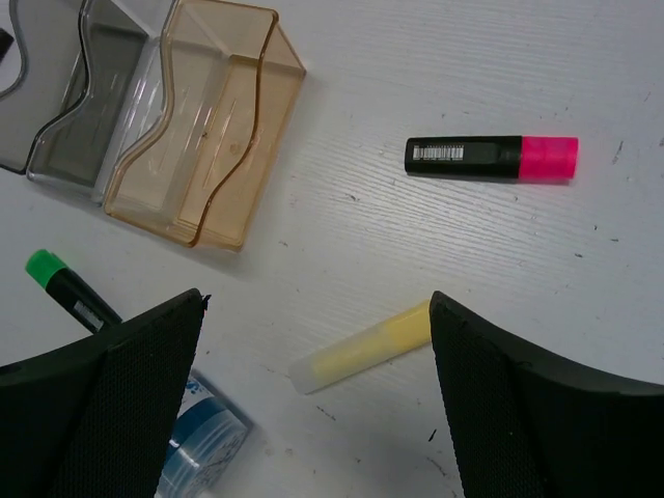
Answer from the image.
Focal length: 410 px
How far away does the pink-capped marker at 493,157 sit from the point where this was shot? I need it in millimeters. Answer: I'd say 255 mm.
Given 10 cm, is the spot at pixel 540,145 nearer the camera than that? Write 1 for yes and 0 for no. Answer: 0
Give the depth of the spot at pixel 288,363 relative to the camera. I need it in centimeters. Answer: Somewhere near 29.6 cm.
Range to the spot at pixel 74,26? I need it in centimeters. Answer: Roughly 39.1 cm.
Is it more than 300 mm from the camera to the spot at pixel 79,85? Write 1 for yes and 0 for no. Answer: 1
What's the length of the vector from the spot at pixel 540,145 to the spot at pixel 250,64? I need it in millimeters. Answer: ~229 mm
